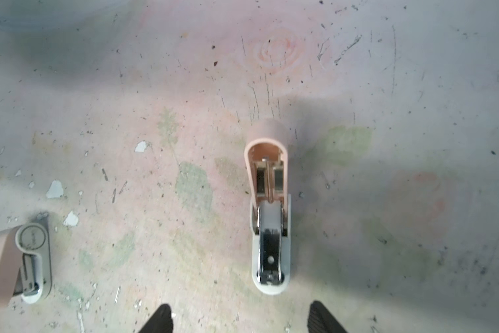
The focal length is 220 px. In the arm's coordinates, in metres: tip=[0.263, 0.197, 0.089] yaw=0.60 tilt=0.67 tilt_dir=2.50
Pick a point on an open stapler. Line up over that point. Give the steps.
Open stapler: at (270, 241)
Going straight down, the gripper lands at: (258, 279)
Gap right in the image ≈ 0.010 m
Gap up in the image ≈ 0.025 m
Image right, in the arm's axes = (cos(yaw), sin(yaw)) = (cos(0.60), sin(0.60)) = (0.825, 0.565)
Image up, in the arm's axes = (-sin(yaw), cos(yaw)) = (-0.565, 0.825)
Move = gap right · image right + gap up · image up = 0.010 · (0.825, 0.565) + 0.025 · (-0.565, 0.825) = (-0.006, 0.026) m
Goal = tip + move = (0.263, 0.197) + (-0.006, 0.026) = (0.257, 0.223) m
Length of the move = √((-0.006)² + 0.026²) = 0.027 m
Already lined up (within 0.02 m)? 0.027 ≥ 0.02, so no
